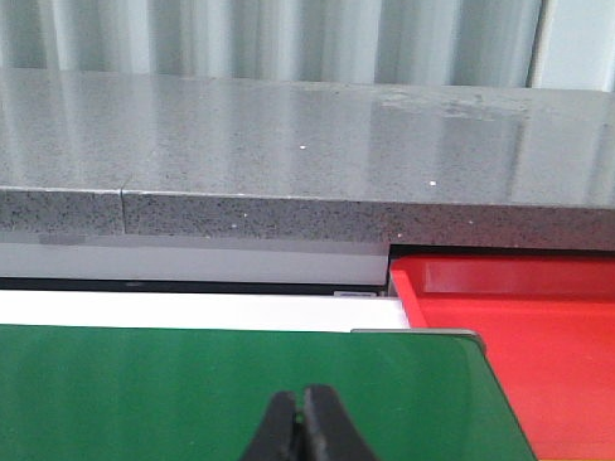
Does the left side of the frame lie nearer to the red tray at pixel (595, 339) than the right side does? Answer: No
Once the photo is flipped left to right, which side of the frame holds the red tray at pixel (595, 339), right or left? Answer: Left
